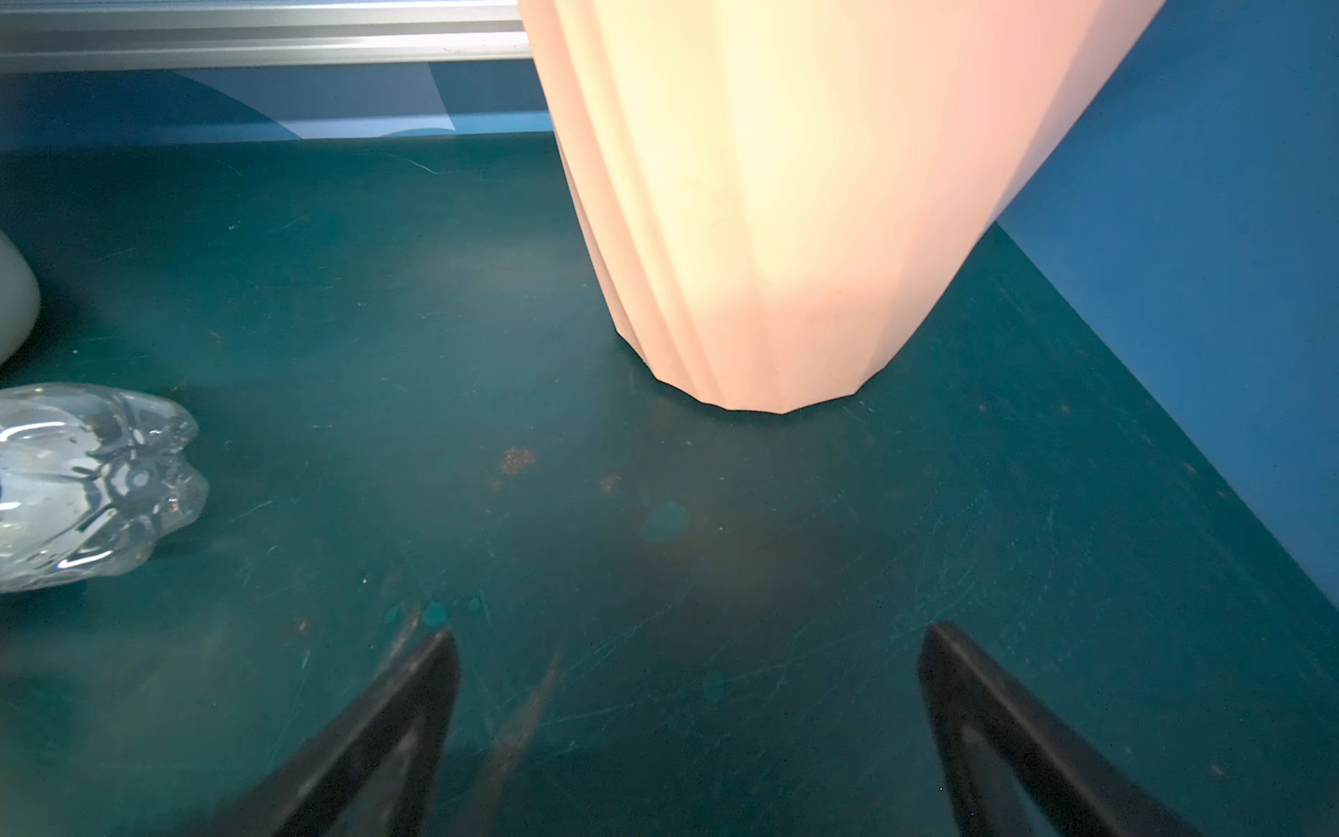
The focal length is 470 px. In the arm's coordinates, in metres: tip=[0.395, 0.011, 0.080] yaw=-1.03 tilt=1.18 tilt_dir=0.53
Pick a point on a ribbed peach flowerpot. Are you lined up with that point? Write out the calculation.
Ribbed peach flowerpot: pixel (782, 217)
Spot straight below the gripper: (665, 710)
Gap right in the image ≈ 0.030 m
Gap up in the image ≈ 0.088 m
Image right, in the arm's axes = (cos(yaw), sin(yaw)) = (cos(-1.03), sin(-1.03)) = (0.515, -0.857)
Image up, in the arm's axes = (-sin(yaw), cos(yaw)) = (0.857, 0.515)
Move = gap right × image right + gap up × image up = 0.030 × (0.515, -0.857) + 0.088 × (0.857, 0.515) = (0.091, 0.020) m
Target = tip + move = (0.395, 0.011) + (0.091, 0.020) = (0.486, 0.031) m
Distance to move = √(0.091² + 0.020²) = 0.093 m
Lined up (within 0.02 m)? 0.093 ≥ 0.02, so no
